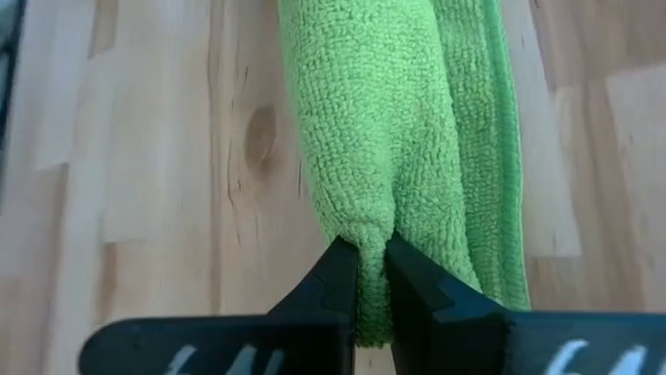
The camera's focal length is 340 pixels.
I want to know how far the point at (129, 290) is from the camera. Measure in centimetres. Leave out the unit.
14.8

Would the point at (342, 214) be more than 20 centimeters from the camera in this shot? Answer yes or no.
No

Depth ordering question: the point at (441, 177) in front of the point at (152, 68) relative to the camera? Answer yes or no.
Yes

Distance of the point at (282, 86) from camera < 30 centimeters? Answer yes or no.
Yes

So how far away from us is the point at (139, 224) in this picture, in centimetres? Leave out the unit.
14.9

